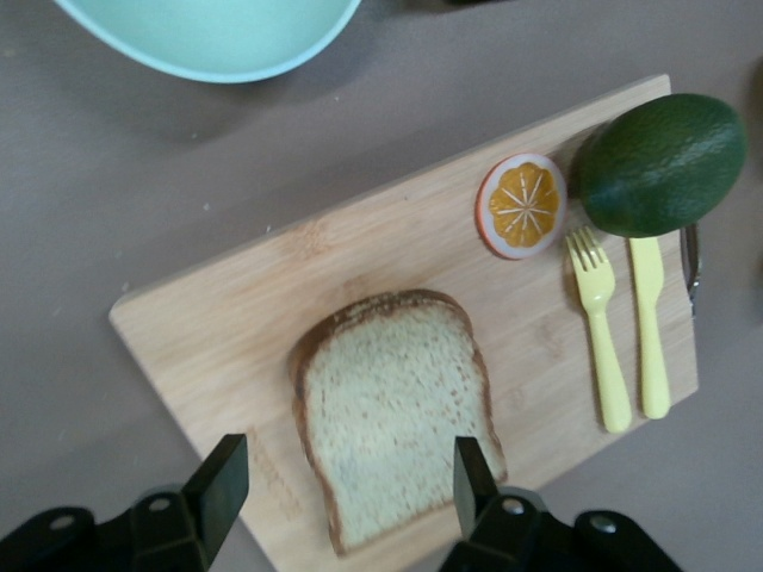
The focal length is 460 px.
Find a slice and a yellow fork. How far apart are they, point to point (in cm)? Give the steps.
Slice: at (392, 404), depth ≈ 25.5 cm
Yellow fork: at (602, 333), depth ≈ 29.9 cm
Offset across the image ≈ 14.2 cm
Depth offset = 29.9 - 25.5 = 4.4 cm
Distance = √(offset across the image² + depth offset²) = √(14.2² + 4.4²) = 14.9 cm
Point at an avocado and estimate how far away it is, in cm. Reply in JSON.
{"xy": [662, 162], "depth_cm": 21.6}
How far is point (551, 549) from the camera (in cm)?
10.2
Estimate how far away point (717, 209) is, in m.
0.33
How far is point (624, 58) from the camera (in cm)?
27.1
